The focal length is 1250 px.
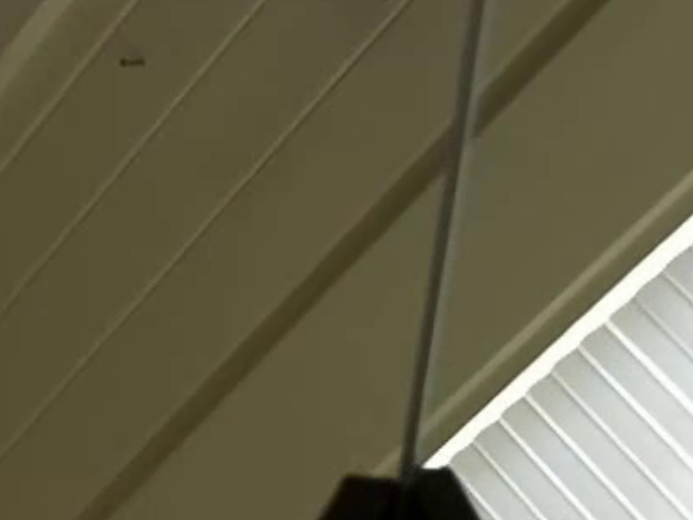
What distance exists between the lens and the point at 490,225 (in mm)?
807

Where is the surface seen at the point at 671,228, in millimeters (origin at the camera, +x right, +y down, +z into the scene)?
(185, -16, 764)

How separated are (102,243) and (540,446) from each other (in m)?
0.358

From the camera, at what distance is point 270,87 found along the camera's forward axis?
888mm

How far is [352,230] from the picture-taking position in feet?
2.779

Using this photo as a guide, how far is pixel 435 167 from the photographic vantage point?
0.830 meters

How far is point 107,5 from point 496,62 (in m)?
0.311

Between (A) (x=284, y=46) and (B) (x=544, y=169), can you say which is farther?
(A) (x=284, y=46)

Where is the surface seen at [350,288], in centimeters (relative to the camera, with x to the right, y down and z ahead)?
(0.1, 1.9, 84.1)

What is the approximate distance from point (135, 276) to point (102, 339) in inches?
2.12

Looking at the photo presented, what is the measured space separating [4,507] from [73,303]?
0.171 metres

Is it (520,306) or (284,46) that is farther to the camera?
(284,46)

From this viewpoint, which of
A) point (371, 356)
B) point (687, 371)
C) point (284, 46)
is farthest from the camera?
point (284, 46)

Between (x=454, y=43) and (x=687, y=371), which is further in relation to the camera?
(x=454, y=43)

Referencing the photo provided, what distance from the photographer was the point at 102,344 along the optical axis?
91.8 cm

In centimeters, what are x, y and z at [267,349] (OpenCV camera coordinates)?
(-5.5, 6.2, 86.0)

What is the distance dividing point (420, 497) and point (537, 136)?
26.12 inches

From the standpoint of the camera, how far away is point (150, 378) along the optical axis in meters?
0.897

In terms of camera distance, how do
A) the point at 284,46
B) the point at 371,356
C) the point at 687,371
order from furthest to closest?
the point at 284,46 > the point at 371,356 > the point at 687,371

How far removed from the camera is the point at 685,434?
75.2 cm

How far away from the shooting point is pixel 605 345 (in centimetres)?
77.8

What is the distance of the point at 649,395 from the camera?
763mm

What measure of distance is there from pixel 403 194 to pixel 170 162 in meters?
0.185
